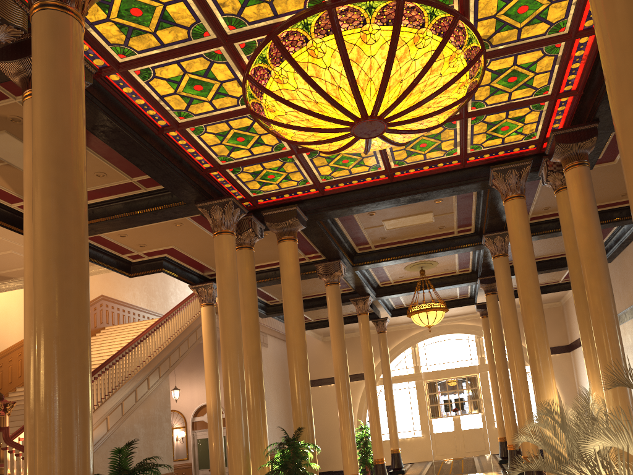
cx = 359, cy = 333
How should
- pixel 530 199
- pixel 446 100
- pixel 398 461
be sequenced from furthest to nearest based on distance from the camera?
1. pixel 398 461
2. pixel 530 199
3. pixel 446 100

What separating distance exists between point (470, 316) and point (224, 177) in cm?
1790

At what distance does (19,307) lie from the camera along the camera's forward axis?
14978 mm

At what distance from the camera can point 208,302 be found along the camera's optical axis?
43.8ft

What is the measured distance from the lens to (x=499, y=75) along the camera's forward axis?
687cm

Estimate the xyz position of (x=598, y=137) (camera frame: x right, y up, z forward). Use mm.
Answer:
(3632, 2996, 8233)

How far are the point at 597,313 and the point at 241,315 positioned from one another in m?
5.72

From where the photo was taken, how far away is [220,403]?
42.8 feet

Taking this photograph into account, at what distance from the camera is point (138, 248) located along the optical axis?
11.3 metres

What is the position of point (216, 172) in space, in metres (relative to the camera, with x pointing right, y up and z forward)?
(-2.27, 2.54, 8.47)

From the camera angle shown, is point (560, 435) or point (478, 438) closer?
point (560, 435)

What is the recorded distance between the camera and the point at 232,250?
28.9ft

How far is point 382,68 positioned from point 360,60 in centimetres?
27

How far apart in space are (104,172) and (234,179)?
1.93 meters

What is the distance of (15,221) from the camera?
9.04 meters

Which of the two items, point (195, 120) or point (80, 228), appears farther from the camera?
point (195, 120)

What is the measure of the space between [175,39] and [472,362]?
20.6 meters

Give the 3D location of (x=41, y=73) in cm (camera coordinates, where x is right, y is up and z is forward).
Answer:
(-233, 188, 390)

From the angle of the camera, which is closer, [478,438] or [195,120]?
[195,120]

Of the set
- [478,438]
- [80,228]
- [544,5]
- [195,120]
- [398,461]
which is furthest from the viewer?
[478,438]

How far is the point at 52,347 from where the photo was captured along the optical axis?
3.57 m

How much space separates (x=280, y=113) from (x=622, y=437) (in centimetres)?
527

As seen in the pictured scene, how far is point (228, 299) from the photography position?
860 cm
